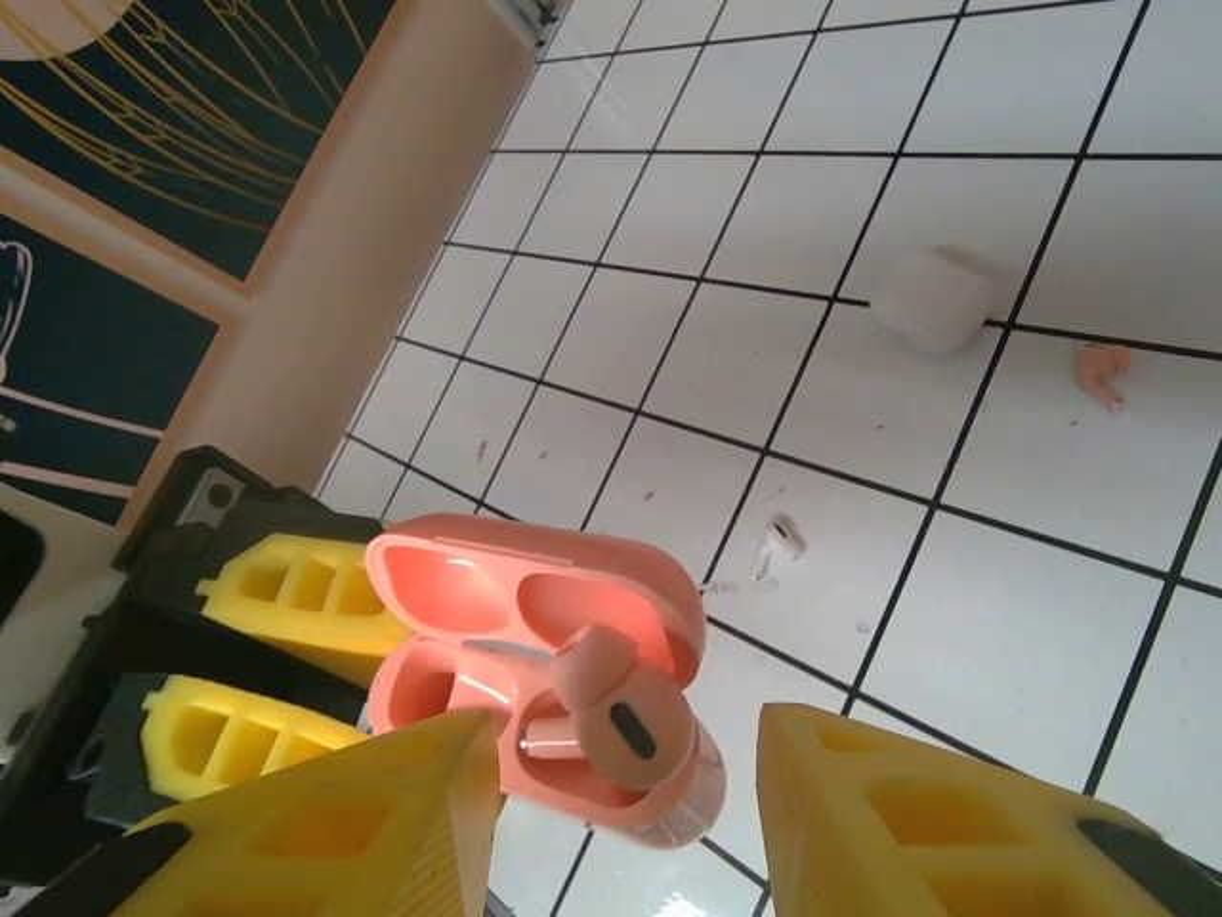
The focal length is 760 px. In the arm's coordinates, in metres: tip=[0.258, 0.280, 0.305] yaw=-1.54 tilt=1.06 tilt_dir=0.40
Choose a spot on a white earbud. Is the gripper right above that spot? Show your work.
White earbud: at (774, 549)
Spot straight below the gripper: (644, 748)
Error right in the image ~ -0.088 m (measured parallel to the ground, though from here the point appears right of the landing spot)
Error up in the image ~ 0.138 m
Image right, in the arm's axes = (cos(yaw), sin(yaw)) = (cos(-1.54), sin(-1.54)) = (0.031, -1.000)
Image up, in the arm's axes = (-sin(yaw), cos(yaw)) = (1.000, 0.031)
Move = error right * image right + error up * image up = -0.088 * (0.031, -1.000) + 0.138 * (1.000, 0.031) = (0.135, 0.092) m
Goal = tip + move = (0.258, 0.280) + (0.135, 0.092) = (0.393, 0.372) m
Distance to move = sqrt(0.135**2 + 0.092**2) = 0.163 m
Lined up (within 0.02 m)? 0.163 >= 0.02, so no
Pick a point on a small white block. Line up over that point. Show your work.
Small white block: at (930, 298)
Spot straight below the gripper: (644, 748)
Error right in the image ~ 0.023 m
Error up in the image ~ 0.245 m
Image right, in the arm's axes = (cos(yaw), sin(yaw)) = (cos(-1.54), sin(-1.54)) = (0.031, -1.000)
Image up, in the arm's axes = (-sin(yaw), cos(yaw)) = (1.000, 0.031)
Move = error right * image right + error up * image up = 0.023 * (0.031, -1.000) + 0.245 * (1.000, 0.031) = (0.246, -0.015) m
Goal = tip + move = (0.258, 0.280) + (0.246, -0.015) = (0.504, 0.265) m
Distance to move = sqrt(0.246**2 + (-0.015)**2) = 0.246 m
Lined up before moving (within 0.02 m)? 0.246 >= 0.02, so no
